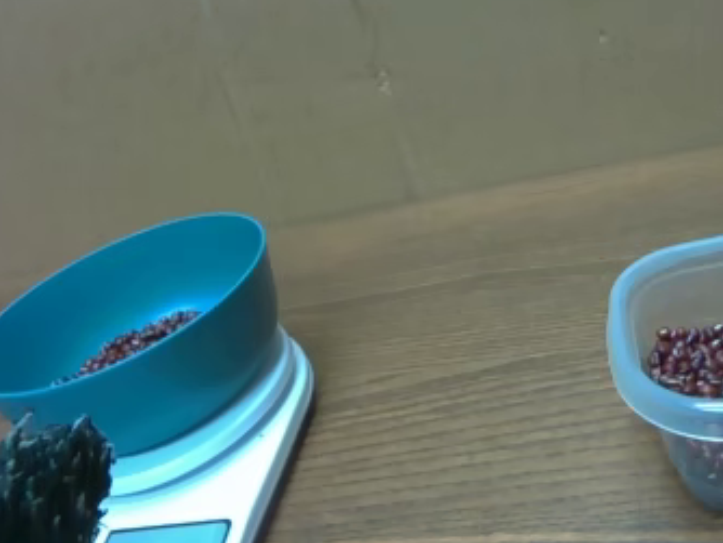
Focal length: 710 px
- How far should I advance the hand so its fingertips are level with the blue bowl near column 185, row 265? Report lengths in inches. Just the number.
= 13.2
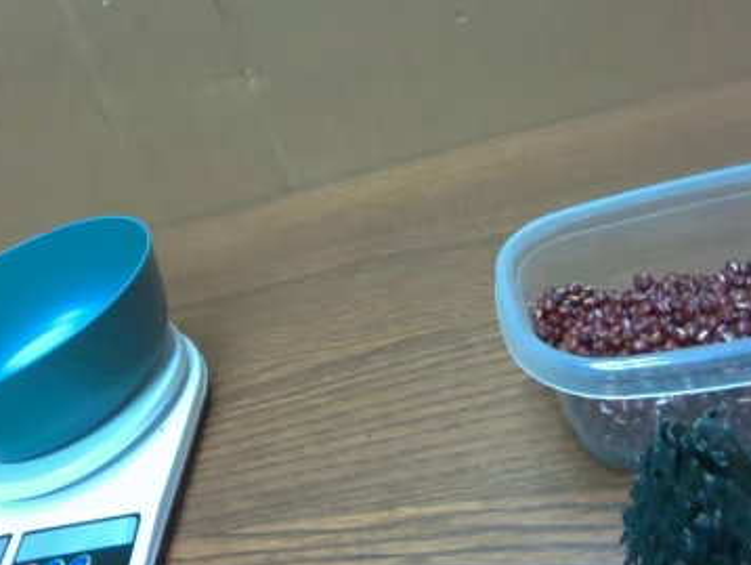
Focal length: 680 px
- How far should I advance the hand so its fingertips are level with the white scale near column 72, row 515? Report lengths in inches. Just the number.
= 6.7
